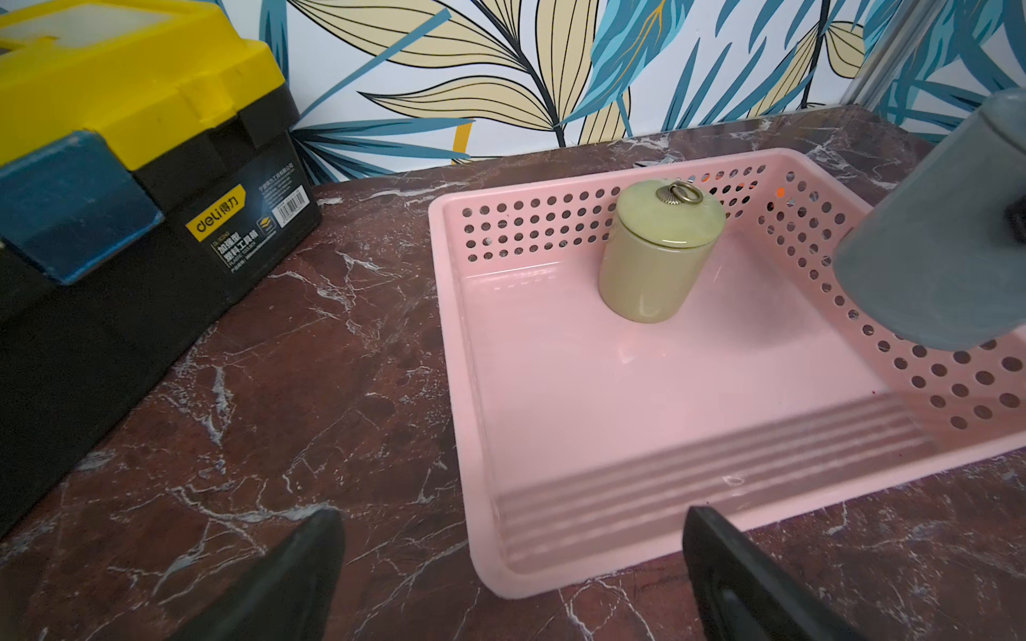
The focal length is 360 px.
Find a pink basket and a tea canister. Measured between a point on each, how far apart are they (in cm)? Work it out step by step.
Pink basket: pixel (764, 406), depth ≈ 27.2 cm
Tea canister: pixel (668, 223), depth ≈ 25.4 cm
Offset across the image ≈ 14.9 cm
Depth offset = 27.2 - 25.4 = 1.8 cm
Straight-line distance = √(offset across the image² + depth offset²) = √(14.9² + 1.8²) = 15.0 cm
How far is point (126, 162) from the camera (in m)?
0.221
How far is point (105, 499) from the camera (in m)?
0.236
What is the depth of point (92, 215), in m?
0.211
